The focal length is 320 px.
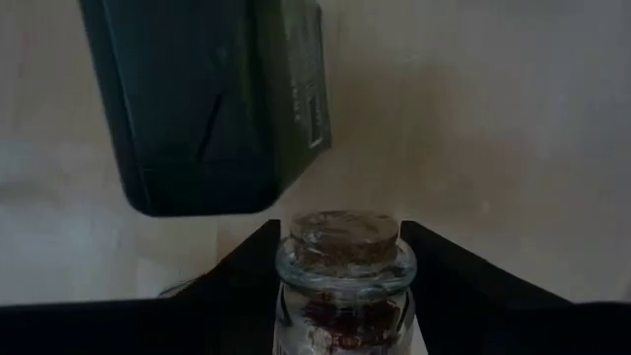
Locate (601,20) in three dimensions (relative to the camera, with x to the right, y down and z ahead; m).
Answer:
(0.097, -0.055, 0.108)

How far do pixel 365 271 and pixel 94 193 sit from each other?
0.508 feet

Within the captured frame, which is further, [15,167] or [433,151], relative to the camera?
[15,167]

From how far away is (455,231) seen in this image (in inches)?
5.29

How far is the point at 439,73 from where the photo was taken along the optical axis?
0.397 ft

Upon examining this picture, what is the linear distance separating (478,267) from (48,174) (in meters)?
0.200

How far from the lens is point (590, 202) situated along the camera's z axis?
0.123 meters

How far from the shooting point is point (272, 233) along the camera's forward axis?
0.305ft

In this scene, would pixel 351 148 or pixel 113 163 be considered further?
pixel 113 163

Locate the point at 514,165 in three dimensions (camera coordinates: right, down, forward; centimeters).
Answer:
(7.7, -0.6, 12.4)

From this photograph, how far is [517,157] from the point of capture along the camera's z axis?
123 mm

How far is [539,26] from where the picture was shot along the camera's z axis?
0.367 ft

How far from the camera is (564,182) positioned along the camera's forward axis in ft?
0.402

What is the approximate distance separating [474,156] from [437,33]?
0.162ft

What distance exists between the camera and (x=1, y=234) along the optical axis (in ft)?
0.587

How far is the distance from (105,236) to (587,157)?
22.3cm
